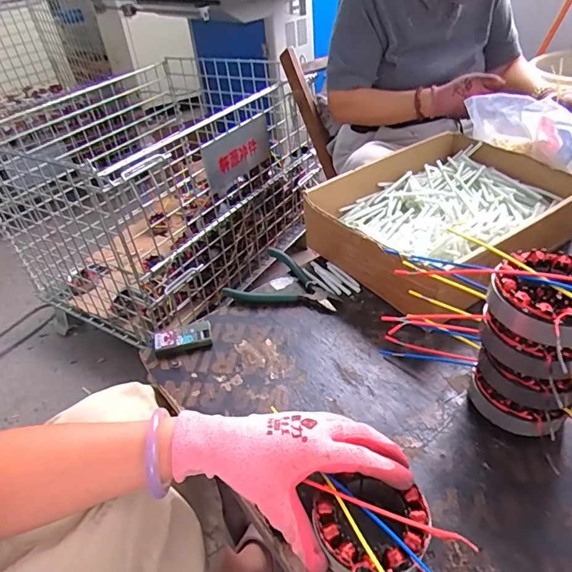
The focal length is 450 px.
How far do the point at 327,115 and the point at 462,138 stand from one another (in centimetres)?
52.4

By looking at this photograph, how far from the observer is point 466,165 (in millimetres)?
701

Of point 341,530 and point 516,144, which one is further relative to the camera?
point 516,144

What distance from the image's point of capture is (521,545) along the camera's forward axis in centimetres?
34.9

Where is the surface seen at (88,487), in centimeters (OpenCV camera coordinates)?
(-15.2, 15.6, 34.8)

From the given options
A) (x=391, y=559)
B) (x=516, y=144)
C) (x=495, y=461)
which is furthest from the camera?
(x=516, y=144)

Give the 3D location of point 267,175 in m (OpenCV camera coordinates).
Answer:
(-0.053, -0.313, 1.272)

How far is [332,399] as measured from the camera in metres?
0.466

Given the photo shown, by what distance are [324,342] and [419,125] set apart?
67.3 centimetres

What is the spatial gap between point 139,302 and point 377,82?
73.5 centimetres

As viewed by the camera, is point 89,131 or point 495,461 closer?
point 495,461

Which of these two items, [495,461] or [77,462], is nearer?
[77,462]

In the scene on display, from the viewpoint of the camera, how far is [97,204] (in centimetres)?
126.2

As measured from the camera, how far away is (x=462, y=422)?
1.425 ft

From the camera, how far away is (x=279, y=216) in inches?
54.08

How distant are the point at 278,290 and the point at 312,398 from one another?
0.581ft

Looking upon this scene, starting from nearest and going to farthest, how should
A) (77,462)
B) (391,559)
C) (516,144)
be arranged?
(391,559) < (77,462) < (516,144)

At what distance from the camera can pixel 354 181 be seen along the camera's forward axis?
652 mm

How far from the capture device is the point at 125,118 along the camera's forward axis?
165.1cm

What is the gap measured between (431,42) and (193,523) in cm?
96.9

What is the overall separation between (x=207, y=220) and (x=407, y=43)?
0.584m

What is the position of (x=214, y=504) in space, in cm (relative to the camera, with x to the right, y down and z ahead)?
(-8.6, 26.3, 54.1)

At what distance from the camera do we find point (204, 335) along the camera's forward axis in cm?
53.6
